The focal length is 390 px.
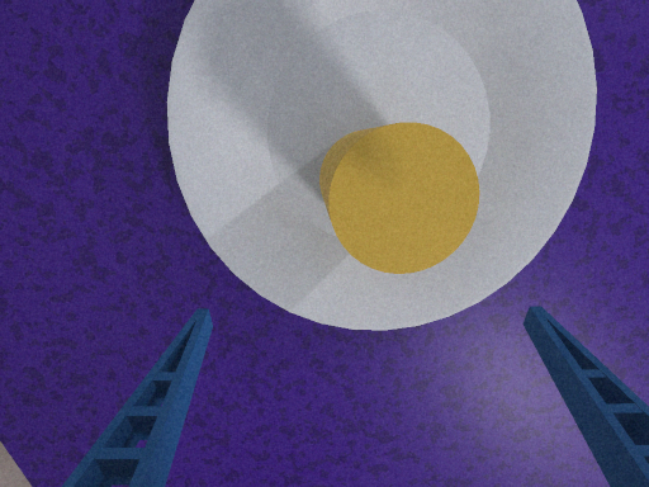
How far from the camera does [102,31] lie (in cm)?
17.7

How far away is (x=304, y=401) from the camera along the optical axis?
233mm

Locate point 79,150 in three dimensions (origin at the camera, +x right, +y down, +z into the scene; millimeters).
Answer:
(-120, -46, 190)

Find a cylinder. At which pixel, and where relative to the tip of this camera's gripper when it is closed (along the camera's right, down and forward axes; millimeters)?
[399, 195], offset (13, -33, 28)

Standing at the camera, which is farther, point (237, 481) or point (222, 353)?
point (237, 481)

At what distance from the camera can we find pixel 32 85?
18.2 centimetres

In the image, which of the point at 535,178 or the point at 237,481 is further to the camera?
the point at 237,481

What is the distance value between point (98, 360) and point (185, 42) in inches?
6.92

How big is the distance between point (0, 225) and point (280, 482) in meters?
0.218

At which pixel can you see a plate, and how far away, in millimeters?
(360,74), 184 millimeters

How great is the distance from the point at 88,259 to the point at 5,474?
0.460 m

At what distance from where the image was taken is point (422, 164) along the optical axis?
121 mm

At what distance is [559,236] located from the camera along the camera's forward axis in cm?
21.5

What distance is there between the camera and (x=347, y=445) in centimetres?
24.3

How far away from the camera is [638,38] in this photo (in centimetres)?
19.0

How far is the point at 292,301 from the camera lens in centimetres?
19.5

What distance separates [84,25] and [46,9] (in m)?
0.017

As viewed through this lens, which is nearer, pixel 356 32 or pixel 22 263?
pixel 356 32

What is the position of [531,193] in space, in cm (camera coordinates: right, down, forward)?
(10.3, -2.5, 19.3)
